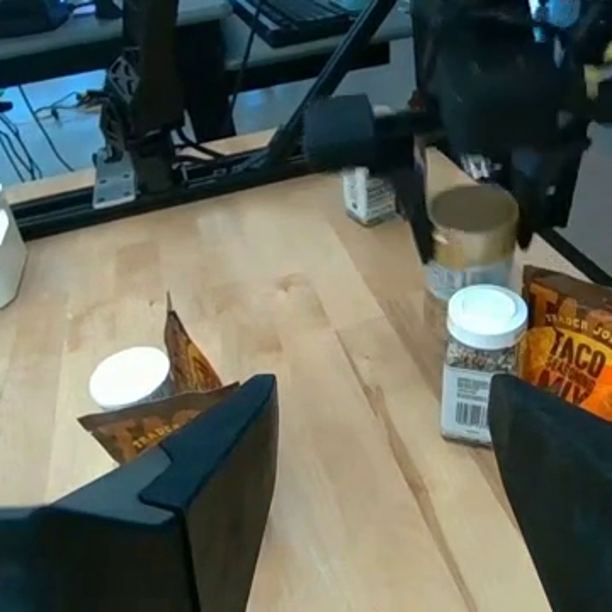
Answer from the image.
A sideways reach starts at the round white lid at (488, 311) and ends at the packet at (594, 325). Which image direction is that, left or right? right
If a vertical line swept across the image from right to left, which would it hit last: the packet at (594, 325) or the round white lid? the round white lid
